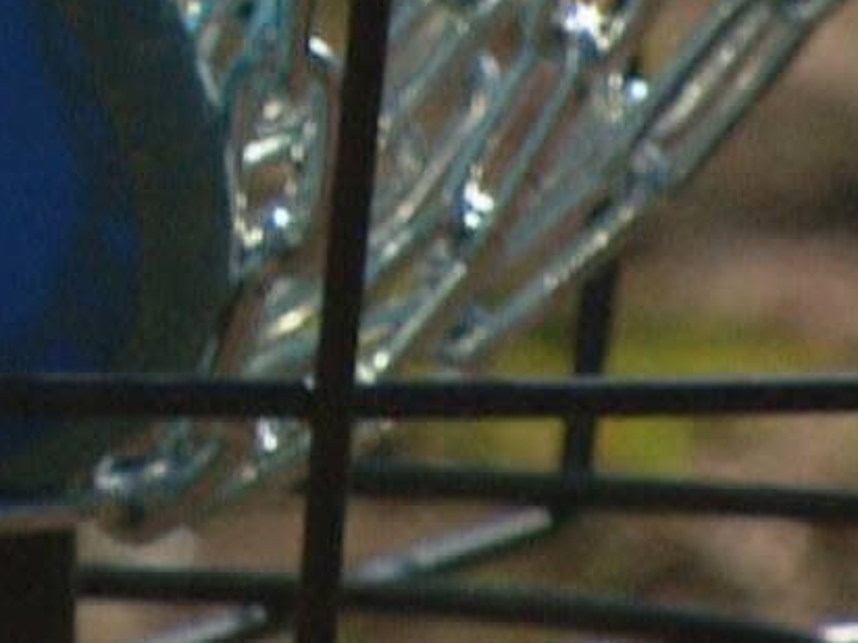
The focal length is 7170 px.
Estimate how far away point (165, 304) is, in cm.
99.7
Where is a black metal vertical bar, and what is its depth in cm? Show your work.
Location: (590, 363)
Edges: (557, 512), (611, 263)
Span in pixels = sqrt((611 - 557)**2 + (512 - 263)**2) = 255 px
Real span ~ 4.7 cm
Depth = focal length * real span / span in pixels = 7170 * 4.7 / 255 = 132.2 cm
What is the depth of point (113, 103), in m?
0.977
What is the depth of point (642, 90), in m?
1.097
